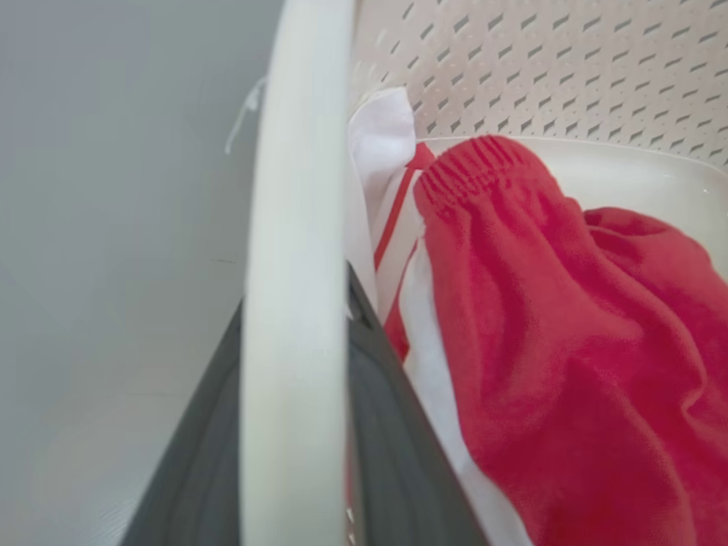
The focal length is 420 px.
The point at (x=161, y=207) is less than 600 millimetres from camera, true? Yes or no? yes
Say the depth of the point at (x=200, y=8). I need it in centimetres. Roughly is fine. 29 centimetres
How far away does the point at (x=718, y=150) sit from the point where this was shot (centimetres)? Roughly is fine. 26 centimetres
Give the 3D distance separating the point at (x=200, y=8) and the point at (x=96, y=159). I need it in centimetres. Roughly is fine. 14 centimetres
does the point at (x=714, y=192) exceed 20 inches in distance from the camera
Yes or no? no
